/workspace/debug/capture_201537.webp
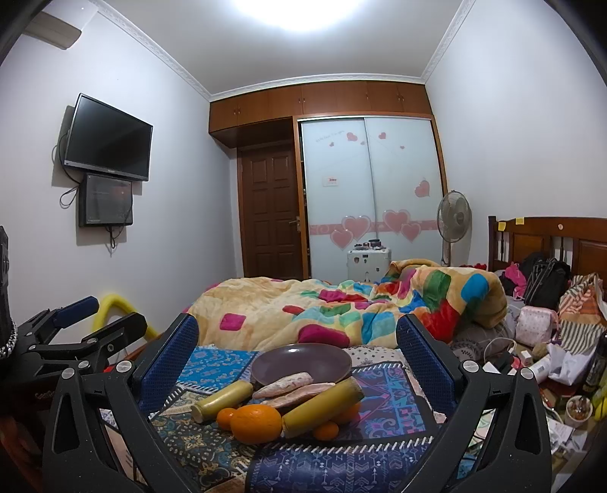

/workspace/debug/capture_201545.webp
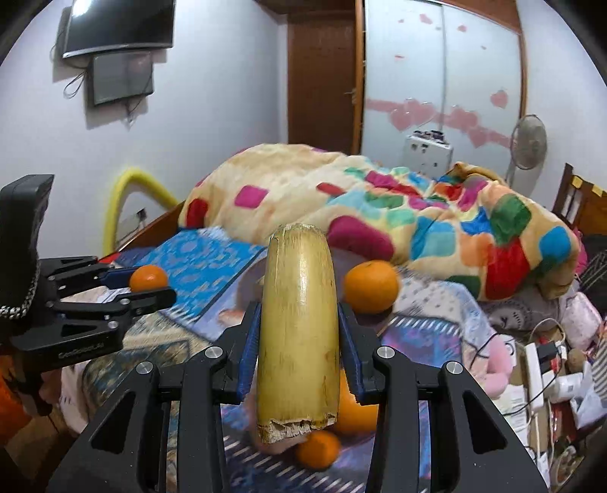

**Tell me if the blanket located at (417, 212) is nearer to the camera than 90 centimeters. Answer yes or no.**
Yes.

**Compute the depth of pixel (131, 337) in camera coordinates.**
Approx. 22.8 centimeters.

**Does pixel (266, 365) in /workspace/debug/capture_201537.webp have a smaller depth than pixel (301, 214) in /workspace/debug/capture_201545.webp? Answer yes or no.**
Yes.

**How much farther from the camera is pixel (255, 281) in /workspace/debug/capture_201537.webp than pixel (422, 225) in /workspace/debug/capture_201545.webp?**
69.8 centimeters.

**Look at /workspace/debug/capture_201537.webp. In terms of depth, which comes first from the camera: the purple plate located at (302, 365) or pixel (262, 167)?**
The purple plate located at (302, 365).

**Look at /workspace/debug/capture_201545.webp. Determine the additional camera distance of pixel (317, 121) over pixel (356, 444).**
Approx. 224.5 centimeters.

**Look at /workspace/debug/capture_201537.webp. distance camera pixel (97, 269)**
Approx. 97.9 centimeters.

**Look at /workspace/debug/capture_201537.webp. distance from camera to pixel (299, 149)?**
Approx. 222.9 centimeters.

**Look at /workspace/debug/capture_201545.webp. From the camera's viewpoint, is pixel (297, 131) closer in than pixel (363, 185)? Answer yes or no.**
No.

